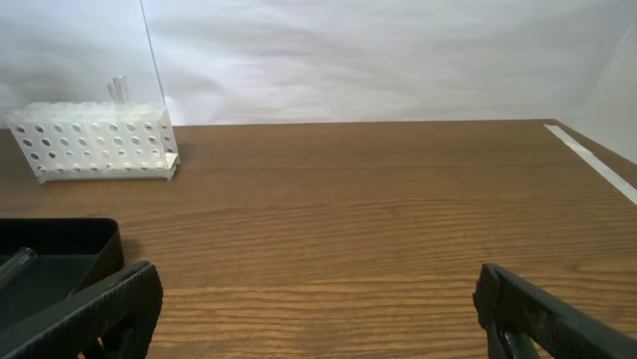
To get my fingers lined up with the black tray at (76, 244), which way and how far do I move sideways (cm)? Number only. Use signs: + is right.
-25.1
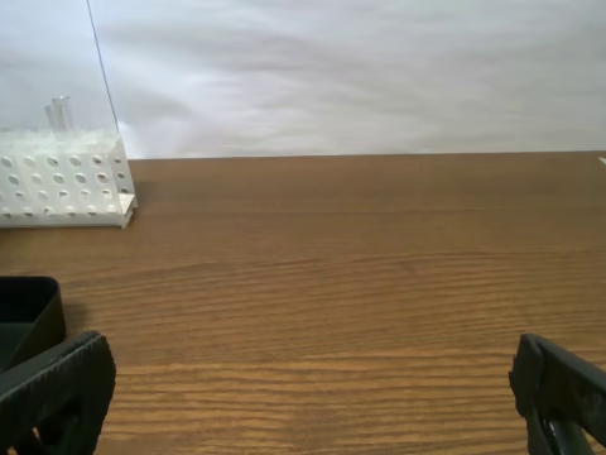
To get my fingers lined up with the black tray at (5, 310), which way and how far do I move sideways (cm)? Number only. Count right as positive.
-25.1
